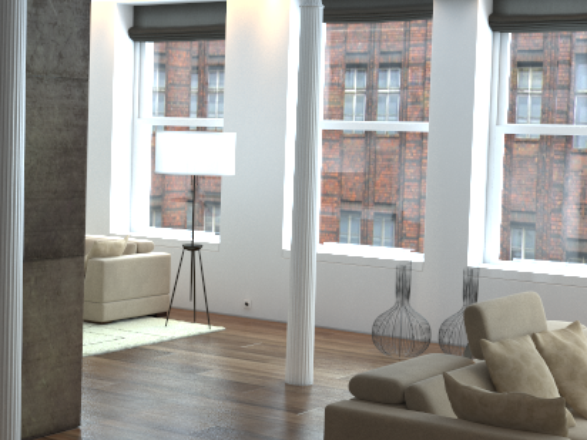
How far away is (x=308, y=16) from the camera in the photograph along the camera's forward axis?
28.4ft

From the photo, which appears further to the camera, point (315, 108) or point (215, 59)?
point (215, 59)

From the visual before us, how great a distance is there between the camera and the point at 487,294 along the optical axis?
1064cm

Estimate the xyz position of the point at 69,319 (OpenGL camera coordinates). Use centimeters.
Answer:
(-127, -57, -709)

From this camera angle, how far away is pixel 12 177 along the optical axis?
619 centimetres

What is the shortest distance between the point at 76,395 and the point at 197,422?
78 cm

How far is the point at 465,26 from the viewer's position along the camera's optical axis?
10.6 meters

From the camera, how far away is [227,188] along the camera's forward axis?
11.9 m

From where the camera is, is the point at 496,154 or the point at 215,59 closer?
the point at 496,154

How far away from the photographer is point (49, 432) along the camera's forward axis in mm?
7003

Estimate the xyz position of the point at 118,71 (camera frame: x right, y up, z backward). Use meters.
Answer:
(-1.76, 1.50, -12.65)

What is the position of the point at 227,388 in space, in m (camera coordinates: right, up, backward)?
(-0.45, -1.14, -8.58)

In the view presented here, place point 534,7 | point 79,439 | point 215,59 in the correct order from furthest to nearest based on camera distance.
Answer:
point 215,59 → point 534,7 → point 79,439

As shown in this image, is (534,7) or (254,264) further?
(254,264)

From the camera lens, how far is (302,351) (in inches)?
346

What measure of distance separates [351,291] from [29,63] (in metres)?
5.21

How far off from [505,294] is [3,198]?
5.43 meters

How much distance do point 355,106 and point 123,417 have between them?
490 cm

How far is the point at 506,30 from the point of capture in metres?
10.7

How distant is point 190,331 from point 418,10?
11.1ft

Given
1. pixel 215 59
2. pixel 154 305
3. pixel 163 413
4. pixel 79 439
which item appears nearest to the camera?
pixel 79 439

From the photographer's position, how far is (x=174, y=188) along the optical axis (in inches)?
498

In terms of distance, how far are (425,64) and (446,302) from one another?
2.10 m
